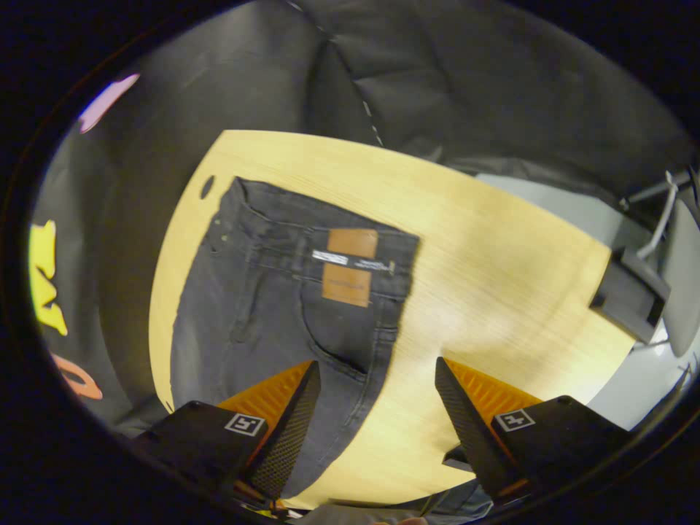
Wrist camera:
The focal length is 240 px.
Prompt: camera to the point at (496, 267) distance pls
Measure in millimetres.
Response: About 148 millimetres from the camera.

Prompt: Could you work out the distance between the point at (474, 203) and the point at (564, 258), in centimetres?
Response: The distance is about 9.0 centimetres.

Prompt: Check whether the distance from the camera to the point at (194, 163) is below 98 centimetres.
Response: yes

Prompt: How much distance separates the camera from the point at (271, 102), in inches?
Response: Estimated at 17.1 inches.

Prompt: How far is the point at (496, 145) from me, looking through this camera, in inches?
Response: Maybe 22.3 inches.

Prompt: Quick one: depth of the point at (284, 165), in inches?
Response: It's 10.0 inches away.

